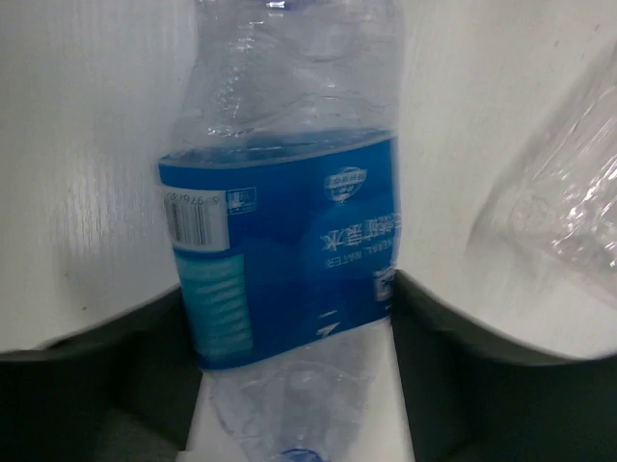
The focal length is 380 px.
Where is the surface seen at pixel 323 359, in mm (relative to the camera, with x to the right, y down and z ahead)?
(3, 60, 173)

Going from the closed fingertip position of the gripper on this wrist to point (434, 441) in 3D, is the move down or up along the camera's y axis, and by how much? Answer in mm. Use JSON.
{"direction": "down", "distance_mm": 27}

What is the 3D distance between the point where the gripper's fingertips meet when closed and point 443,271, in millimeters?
69

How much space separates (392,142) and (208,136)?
70 millimetres

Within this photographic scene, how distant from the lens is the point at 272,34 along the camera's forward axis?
0.129m

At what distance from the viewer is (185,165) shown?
0.310 ft

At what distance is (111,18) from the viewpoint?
12.0 cm

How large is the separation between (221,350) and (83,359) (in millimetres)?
54

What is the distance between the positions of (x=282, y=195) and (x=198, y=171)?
0.074ft

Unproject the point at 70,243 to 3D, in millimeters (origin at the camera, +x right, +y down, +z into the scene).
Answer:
(-92, 6, 141)

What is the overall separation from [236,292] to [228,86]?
0.073 metres

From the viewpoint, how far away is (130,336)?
8.0 cm

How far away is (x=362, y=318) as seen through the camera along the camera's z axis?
0.132 metres

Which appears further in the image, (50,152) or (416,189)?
(416,189)

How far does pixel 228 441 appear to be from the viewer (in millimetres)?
185

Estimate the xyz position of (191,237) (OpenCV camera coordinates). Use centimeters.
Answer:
(-3.3, 0.2, 9.9)

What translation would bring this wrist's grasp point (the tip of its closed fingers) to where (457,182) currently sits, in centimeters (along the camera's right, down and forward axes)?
(6.5, -3.9, 1.1)

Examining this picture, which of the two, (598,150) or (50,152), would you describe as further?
(598,150)

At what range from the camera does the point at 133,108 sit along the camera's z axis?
0.129m

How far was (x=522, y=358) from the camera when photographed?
0.062 metres

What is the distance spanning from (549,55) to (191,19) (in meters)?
0.136

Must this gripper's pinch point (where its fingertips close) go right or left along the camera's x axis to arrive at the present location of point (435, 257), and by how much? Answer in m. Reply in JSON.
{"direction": "right", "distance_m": 0.059}

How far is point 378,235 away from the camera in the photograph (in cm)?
12.4

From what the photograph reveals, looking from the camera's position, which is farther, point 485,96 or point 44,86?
point 485,96

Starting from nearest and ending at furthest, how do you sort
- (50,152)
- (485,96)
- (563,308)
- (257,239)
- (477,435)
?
(477,435), (257,239), (50,152), (485,96), (563,308)

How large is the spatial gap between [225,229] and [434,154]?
0.313ft

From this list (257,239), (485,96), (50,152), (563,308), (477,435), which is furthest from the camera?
(563,308)
